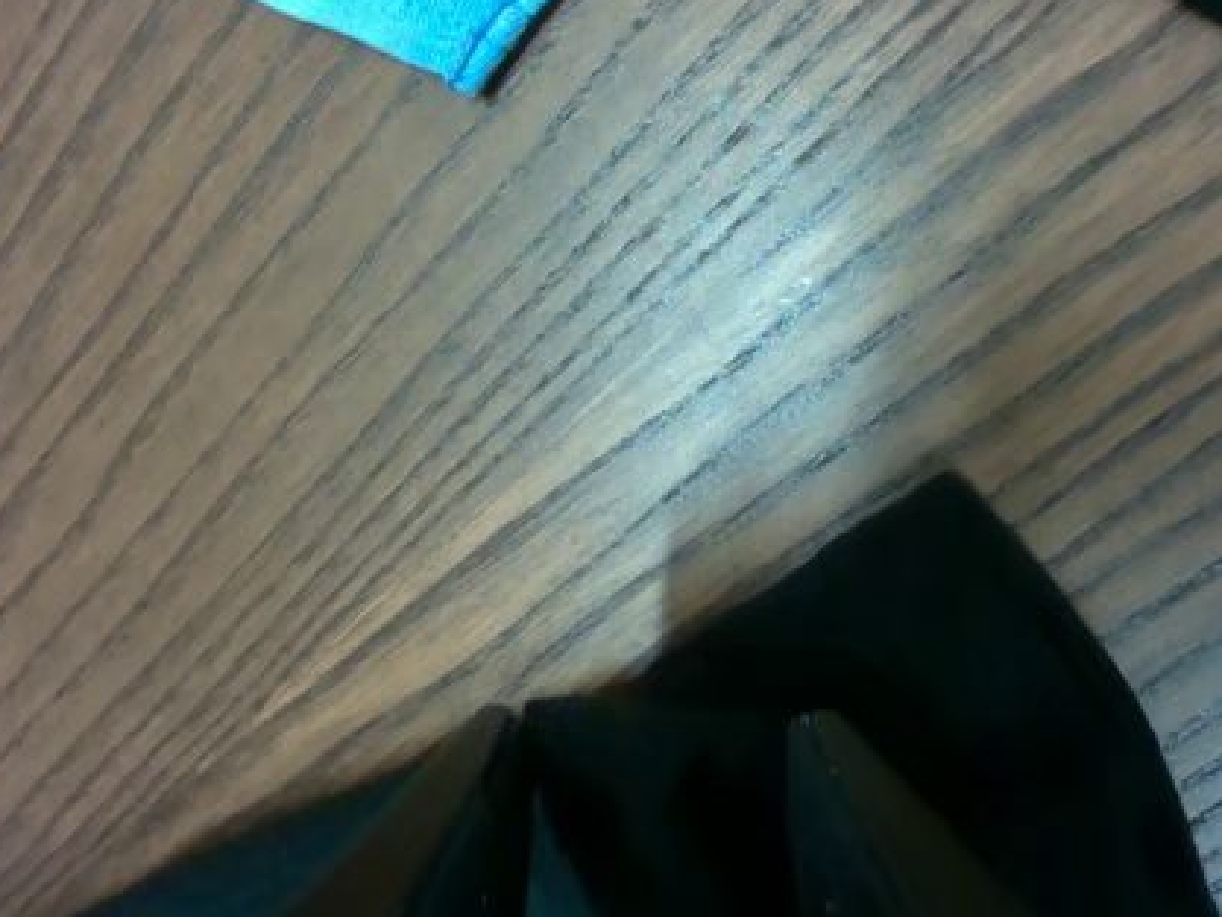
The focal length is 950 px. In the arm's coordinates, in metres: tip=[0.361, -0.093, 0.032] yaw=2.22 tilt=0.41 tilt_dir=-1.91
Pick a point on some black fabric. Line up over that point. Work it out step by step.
Black fabric: pixel (918, 634)
Spot straight below the gripper: (719, 635)
Offset right in the picture ≈ 0.027 m
Offset up in the picture ≈ 0.002 m
Picture right, in the arm's axes = (cos(yaw), sin(yaw)) = (cos(2.22), sin(2.22)) = (-0.605, 0.797)
Picture up, in the arm's axes = (-sin(yaw), cos(yaw)) = (-0.797, -0.605)
Move = offset right · picture right + offset up · picture up = 0.027 · (-0.605, 0.797) + 0.002 · (-0.797, -0.605) = (-0.018, 0.020) m
Target = tip + move = (0.361, -0.093) + (-0.018, 0.020) = (0.343, -0.073) m
Distance to move = √((-0.018)² + 0.020²) = 0.027 m
Lined up to begin with (within 0.02 m)? 0.027 ≥ 0.02, so no
